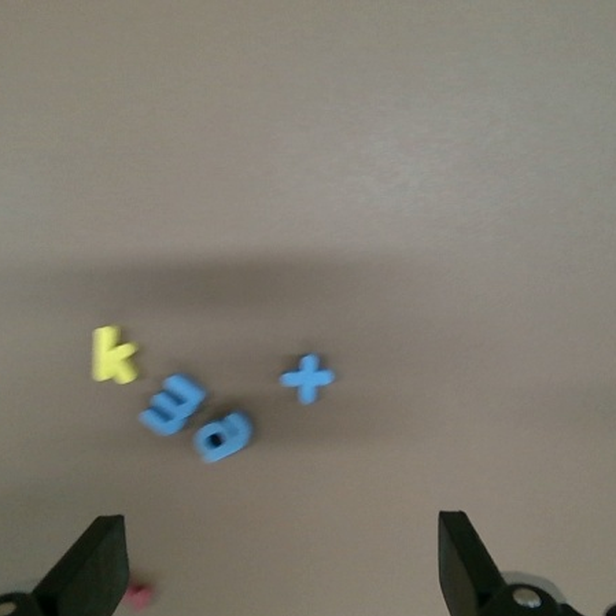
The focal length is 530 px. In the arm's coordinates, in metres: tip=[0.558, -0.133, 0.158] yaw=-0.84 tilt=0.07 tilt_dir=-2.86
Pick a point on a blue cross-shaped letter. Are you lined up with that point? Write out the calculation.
Blue cross-shaped letter: at (309, 376)
Where the gripper would land: (305, 383)
Error right in the image ~ 0.003 m
Error up in the image ~ 0.004 m
Image right, in the arm's axes = (cos(yaw), sin(yaw)) = (cos(-0.84), sin(-0.84)) = (0.667, -0.745)
Image up, in the arm's axes = (-sin(yaw), cos(yaw)) = (0.745, 0.667)
Move = error right * image right + error up * image up = 0.003 * (0.667, -0.745) + 0.004 * (0.745, 0.667) = (0.005, 0.000) m
Goal = tip + move = (0.558, -0.133) + (0.005, 0.000) = (0.563, -0.133) m
Length of the move = sqrt(0.005**2 + 0.000**2) = 0.005 m
Lined up (within 0.02 m)? 0.005 < 0.02, so yes
